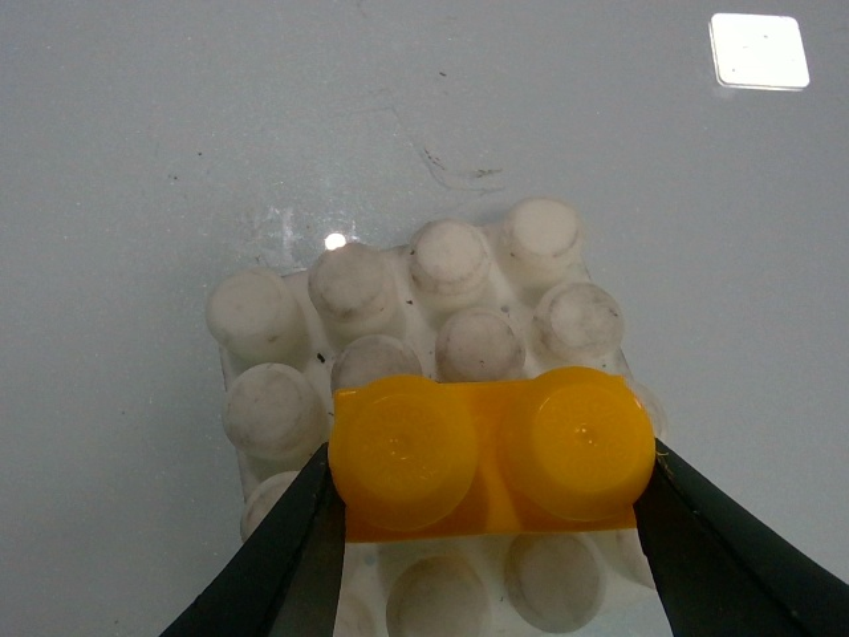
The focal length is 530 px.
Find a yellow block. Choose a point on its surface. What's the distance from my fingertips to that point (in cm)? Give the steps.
Where the fingertips would meet: at (470, 437), depth ≈ 10.2 cm
Yellow block: at (547, 454), depth ≈ 8.4 cm
Forward = object depth - fingertip depth = 8.4 - 10.2 = -1.8 cm
Right of the fingertips ≈ 1.1 cm
Down from the fingertips ≈ -0.1 cm
Straight-line distance = sqrt(forward^2 + right^2 + down^2) = sqrt((-1.8)^2 + 1.1^2 + (-0.1)^2) = 2.1 cm
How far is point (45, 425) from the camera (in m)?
0.170
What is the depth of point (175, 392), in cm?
17.3
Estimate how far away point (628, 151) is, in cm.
20.9
